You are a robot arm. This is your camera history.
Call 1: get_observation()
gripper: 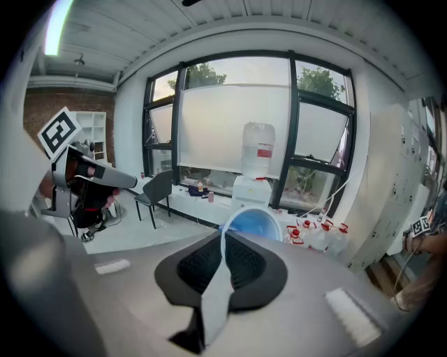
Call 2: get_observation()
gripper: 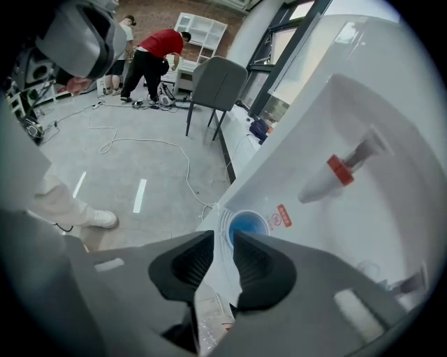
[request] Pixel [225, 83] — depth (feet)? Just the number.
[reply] 2
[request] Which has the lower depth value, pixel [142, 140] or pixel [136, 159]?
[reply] pixel [136, 159]
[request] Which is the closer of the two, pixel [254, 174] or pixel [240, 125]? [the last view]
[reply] pixel [254, 174]
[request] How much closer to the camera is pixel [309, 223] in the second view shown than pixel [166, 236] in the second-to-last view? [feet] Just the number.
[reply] 3
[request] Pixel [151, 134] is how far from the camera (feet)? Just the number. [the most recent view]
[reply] 3
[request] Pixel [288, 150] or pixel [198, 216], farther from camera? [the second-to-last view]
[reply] pixel [198, 216]
